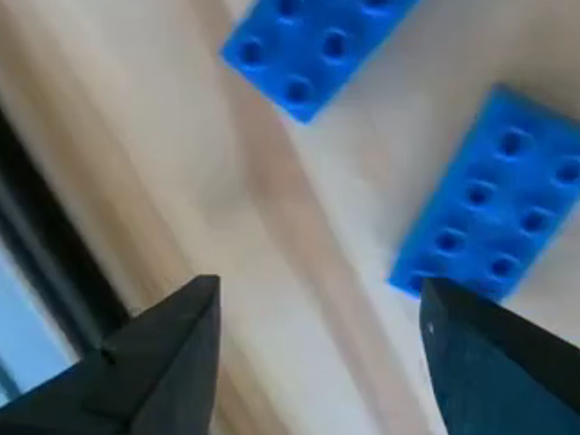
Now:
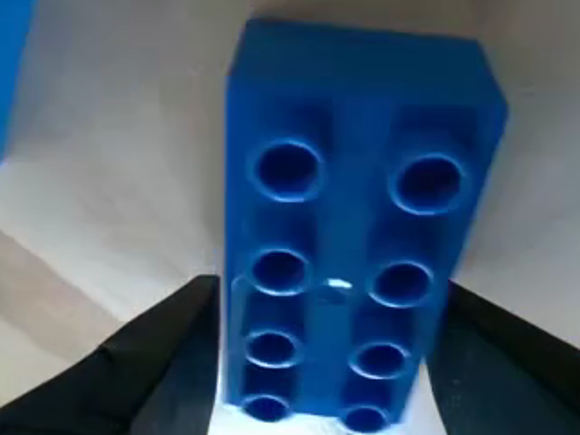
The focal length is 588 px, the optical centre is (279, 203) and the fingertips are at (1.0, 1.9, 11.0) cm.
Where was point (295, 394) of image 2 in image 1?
[443, 274]
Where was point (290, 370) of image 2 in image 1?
[449, 259]
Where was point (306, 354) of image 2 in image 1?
[464, 251]
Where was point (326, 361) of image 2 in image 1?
[471, 259]
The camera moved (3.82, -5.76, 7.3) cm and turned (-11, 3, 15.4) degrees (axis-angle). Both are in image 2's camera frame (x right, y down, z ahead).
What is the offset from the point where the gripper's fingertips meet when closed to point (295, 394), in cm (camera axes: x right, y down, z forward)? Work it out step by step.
Same point in image 1: (443, 274)
Lens distortion: small
Corrected for the turn = (443, 274) rotated by (11, -3, -15.4) degrees = (409, 120)
Parallax in y = 120 - 394 = -274 px
Pixels from centre = 120 - 203 = -83 px
Depth = (focal length * move down - pixels from centre * move ahead) / parallax = (588 * (-5.76) - (-83) * 7.3) / (-274) = (-3386.88 - (-605.9)) / (-274) = -2780.98 / (-274) = 10.1 cm
Right of the camera = (x - centre x) * depth / focal length = (295 - 279) * 10.1 / 588 = 0.3 cm
Down from the camera = (y - centre y) * depth / focal length = (394 - 203) * 10.1 / 588 = 3.3 cm
From the fingertips = (right, down, depth) - fingertips = (0.3, 3.3, 10.1) - (1.0, 1.9, 11.0) = (-0.7, 1.4, -0.9) cm
Between the fingers? maybe
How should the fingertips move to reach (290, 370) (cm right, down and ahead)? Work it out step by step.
Same point in image 1: (449, 259)
Lens distortion: small
Corrected for the turn = (449, 259) rotated by (11, -3, -15.4) degrees = (411, 104)
Parallax in y = 104 - 370 = -266 px
Pixels from centre = 104 - 203 = -99 px
Depth = (focal length * move down - pixels from centre * move ahead) / parallax = (588 * (-5.76) - (-99) * 7.3) / (-266) = (-3386.88 - (-722.7)) / (-266) = -2664.18 / (-266) = 10.0 cm
Right of the camera = (x - centre x) * depth / focal length = (290 - 279) * 10.0 / 588 = 0.2 cm
Down from the camera = (y - centre y) * depth / focal length = (370 - 203) * 10.0 / 588 = 2.8 cm
From the fingertips = (right, down, depth) - fingertips = (0.2, 2.8, 10.0) - (1.0, 1.9, 11.0) = (-0.8, 0.9, -1.0) cm
Between the fingers? yes
